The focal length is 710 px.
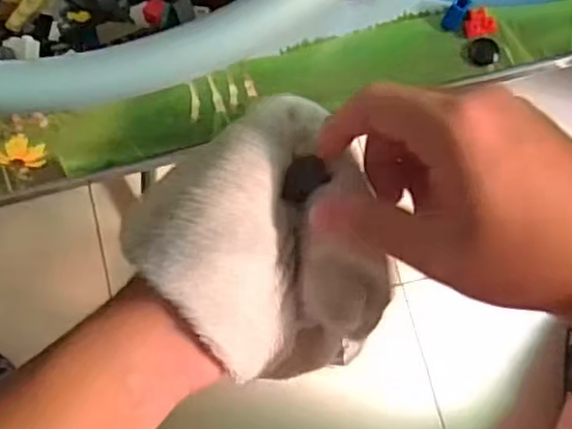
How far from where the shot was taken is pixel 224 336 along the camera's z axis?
0.974 feet

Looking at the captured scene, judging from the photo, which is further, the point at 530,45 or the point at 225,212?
the point at 530,45

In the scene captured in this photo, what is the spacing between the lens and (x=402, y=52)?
1.222 ft

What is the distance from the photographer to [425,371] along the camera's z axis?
81.8cm

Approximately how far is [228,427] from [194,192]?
1.865ft

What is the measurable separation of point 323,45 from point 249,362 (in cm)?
16.9

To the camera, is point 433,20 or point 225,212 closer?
point 225,212

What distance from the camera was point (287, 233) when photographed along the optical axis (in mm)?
331

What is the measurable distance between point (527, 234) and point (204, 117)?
0.177 meters

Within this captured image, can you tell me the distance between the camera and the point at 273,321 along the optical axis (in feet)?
1.089

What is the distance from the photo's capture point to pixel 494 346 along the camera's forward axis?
2.581 feet

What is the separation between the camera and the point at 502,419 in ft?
2.576

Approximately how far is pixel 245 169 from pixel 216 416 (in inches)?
22.17

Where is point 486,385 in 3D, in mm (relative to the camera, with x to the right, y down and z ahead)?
(221, 189, 790)

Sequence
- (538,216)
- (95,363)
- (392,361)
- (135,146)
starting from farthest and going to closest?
(392,361), (135,146), (95,363), (538,216)

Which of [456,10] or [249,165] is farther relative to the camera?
[456,10]

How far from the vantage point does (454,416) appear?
0.802 m

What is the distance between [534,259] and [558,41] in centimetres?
16.3

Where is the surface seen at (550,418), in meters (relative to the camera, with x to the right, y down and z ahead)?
(0.279, 0.215, 0.759)

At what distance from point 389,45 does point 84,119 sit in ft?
0.541

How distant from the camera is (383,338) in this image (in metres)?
0.829

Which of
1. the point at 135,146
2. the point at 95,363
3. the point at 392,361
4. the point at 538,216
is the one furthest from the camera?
the point at 392,361

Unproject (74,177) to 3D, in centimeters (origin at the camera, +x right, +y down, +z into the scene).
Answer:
(-10.9, -1.9, 36.0)
